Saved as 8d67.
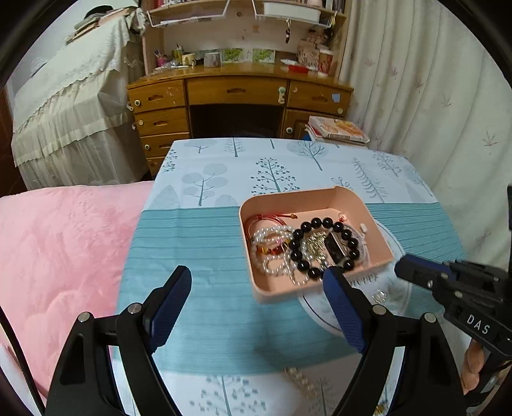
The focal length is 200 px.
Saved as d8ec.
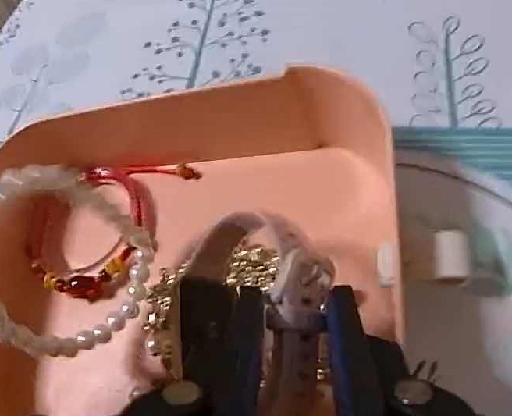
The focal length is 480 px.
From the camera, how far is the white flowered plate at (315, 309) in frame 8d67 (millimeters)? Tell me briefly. The white flowered plate at (315, 309) in frame 8d67 sits about 207 millimetres away.
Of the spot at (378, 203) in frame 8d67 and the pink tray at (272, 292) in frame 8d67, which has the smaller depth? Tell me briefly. It looks like the pink tray at (272, 292) in frame 8d67 is nearer.
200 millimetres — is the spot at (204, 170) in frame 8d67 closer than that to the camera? no
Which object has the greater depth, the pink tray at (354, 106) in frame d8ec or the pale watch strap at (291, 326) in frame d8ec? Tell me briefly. Looks like the pink tray.
